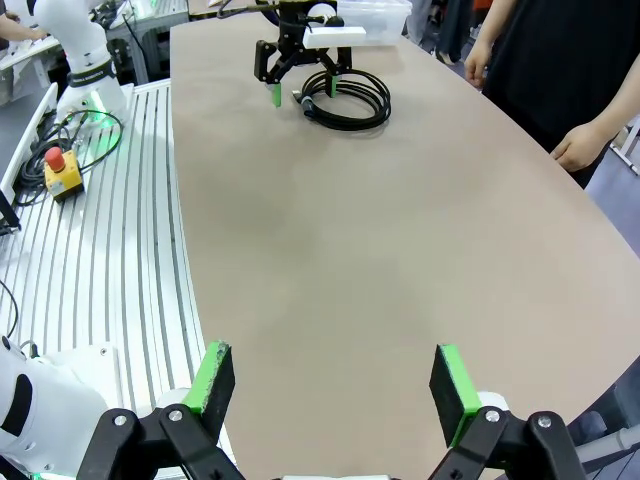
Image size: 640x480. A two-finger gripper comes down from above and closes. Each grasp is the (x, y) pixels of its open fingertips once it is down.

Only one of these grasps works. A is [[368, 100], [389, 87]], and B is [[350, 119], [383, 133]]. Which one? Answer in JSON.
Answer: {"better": "A", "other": "blocked"}

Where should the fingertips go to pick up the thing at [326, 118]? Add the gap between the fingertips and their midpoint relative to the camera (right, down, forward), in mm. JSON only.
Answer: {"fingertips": [[374, 109], [395, 108]], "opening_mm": 39, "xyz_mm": [107, -231, 564]}

